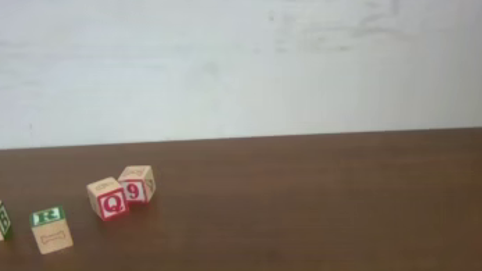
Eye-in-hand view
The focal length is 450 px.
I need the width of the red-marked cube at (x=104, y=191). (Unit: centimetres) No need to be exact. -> 3
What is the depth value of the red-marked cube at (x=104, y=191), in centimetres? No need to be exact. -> 46
